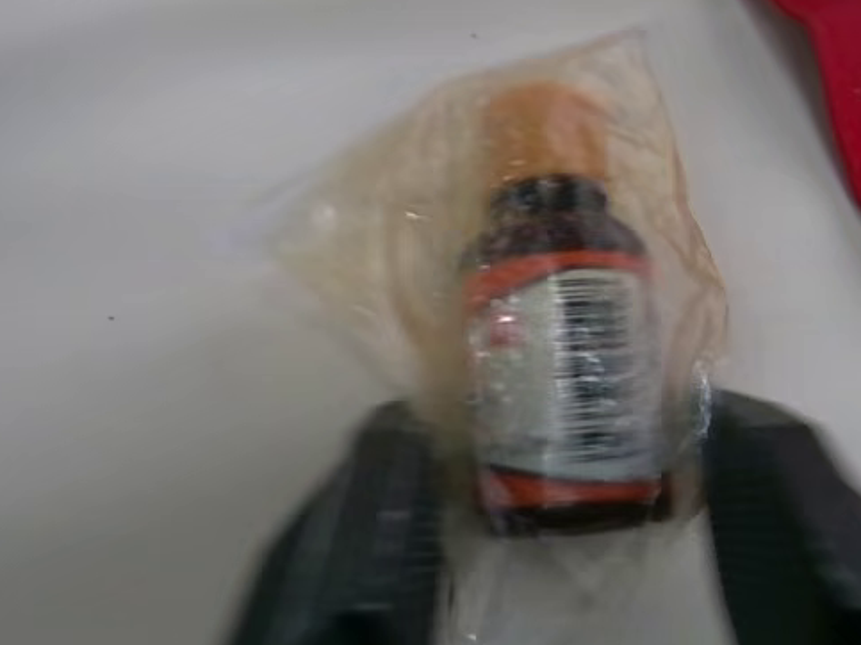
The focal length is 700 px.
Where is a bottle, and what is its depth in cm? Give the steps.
Location: (567, 389)
Endpoints: (465, 313), (652, 301)
Size in the image = √((652 − 465)² + (313 − 301)²) = 187 px
Actual size ≈ 2.5 cm
Depth = focal length × actual size ÷ size in the image = 700 × 2.5 ÷ 187 = 9.4 cm
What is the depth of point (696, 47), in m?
0.12
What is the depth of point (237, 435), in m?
0.10
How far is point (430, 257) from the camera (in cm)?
10.3
